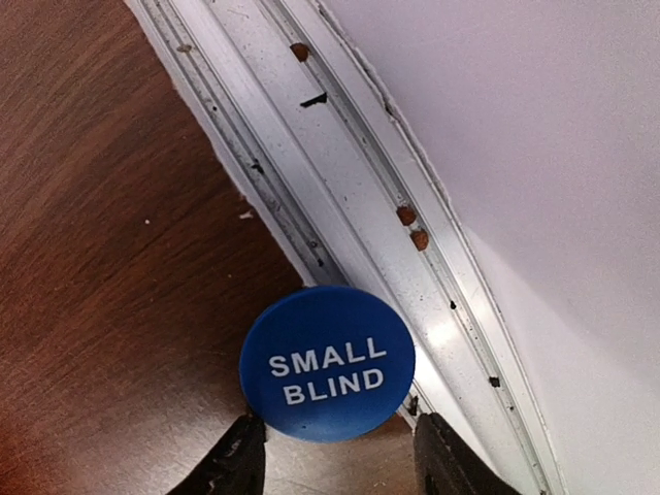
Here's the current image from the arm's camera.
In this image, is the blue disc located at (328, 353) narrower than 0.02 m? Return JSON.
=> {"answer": false}
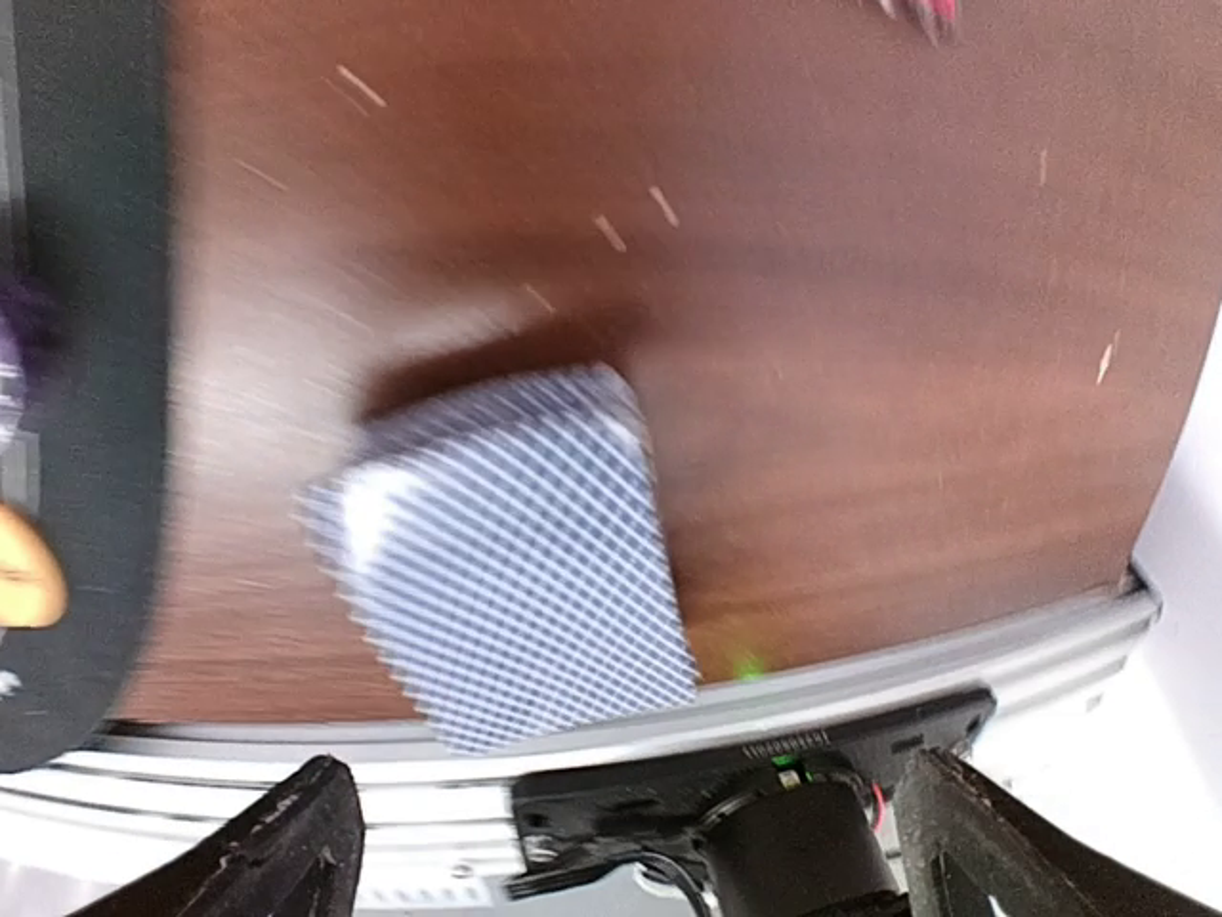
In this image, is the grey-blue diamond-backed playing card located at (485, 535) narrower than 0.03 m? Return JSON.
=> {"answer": false}
